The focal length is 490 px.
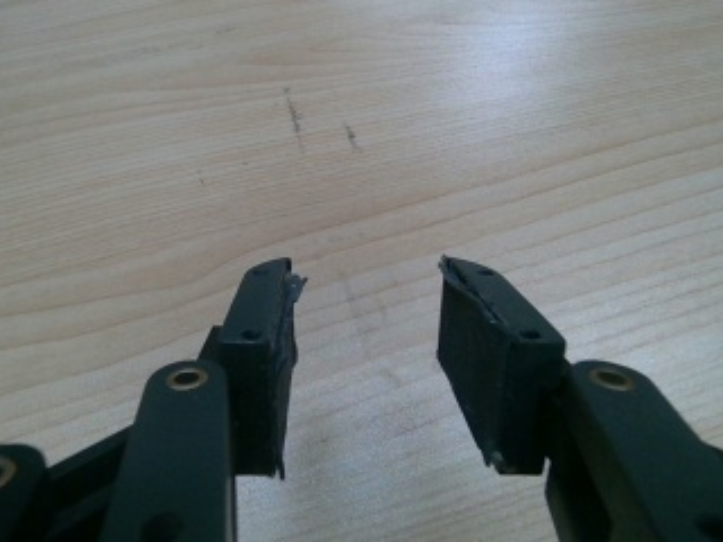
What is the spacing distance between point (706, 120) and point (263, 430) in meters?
0.22

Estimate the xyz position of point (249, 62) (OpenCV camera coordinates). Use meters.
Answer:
(-0.054, -0.100, 0.230)

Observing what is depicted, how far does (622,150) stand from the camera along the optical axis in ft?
0.66

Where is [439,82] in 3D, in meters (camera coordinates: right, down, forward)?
(0.034, -0.084, 0.222)

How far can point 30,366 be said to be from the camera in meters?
0.15

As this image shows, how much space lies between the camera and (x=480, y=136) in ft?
0.67

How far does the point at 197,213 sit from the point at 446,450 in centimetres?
12.1

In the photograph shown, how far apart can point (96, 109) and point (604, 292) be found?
0.723 feet

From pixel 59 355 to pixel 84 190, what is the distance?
0.07m

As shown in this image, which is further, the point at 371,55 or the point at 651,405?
the point at 371,55

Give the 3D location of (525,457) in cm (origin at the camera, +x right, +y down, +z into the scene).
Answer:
(2.6, 3.0, 8.2)

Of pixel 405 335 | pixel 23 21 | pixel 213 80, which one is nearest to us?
pixel 405 335

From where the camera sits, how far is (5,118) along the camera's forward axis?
210 millimetres

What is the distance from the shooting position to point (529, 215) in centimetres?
18.4

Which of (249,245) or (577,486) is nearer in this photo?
(577,486)

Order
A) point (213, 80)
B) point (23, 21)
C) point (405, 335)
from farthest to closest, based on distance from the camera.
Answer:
point (23, 21)
point (213, 80)
point (405, 335)

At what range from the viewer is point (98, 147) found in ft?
0.66

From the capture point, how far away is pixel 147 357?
0.500 ft

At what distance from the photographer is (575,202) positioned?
0.615ft

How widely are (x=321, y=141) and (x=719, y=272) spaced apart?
0.486 ft

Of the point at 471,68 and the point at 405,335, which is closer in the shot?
the point at 405,335

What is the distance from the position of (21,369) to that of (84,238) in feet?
0.17

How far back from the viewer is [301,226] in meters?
0.18
